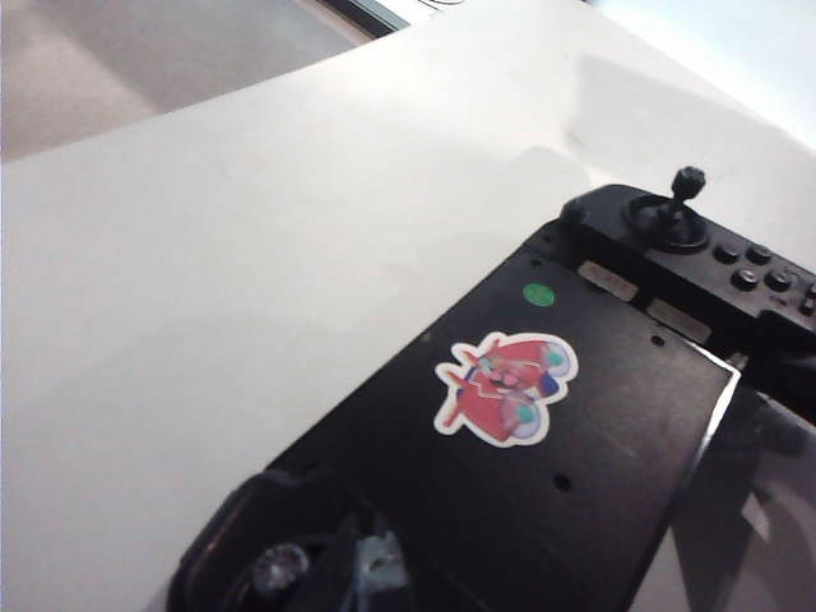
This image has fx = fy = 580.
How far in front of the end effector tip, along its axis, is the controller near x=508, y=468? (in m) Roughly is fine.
0.04 m
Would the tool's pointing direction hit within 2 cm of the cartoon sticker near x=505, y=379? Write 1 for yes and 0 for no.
0
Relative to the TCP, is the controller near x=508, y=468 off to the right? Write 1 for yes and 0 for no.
1
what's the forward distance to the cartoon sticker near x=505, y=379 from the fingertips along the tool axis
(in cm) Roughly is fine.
7 cm
